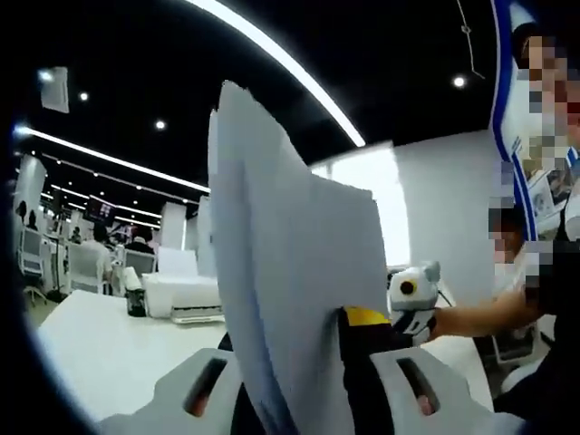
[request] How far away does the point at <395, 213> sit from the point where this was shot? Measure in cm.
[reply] approximately 239.7 centimetres
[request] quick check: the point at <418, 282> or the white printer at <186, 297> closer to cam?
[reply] the point at <418, 282>
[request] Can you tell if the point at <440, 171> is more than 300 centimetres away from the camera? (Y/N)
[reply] N
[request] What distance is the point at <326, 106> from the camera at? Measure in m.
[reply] approximately 1.806 metres
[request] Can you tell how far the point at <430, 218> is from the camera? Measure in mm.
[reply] approximately 2128 millimetres
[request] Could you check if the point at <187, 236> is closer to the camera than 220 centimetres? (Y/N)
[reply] N
